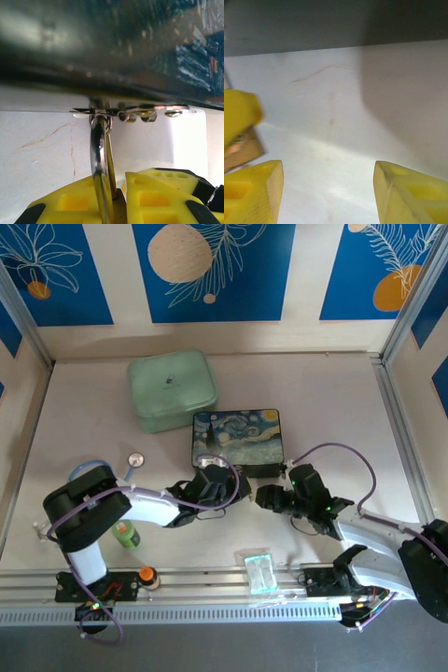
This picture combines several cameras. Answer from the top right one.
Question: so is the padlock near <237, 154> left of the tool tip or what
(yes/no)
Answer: yes

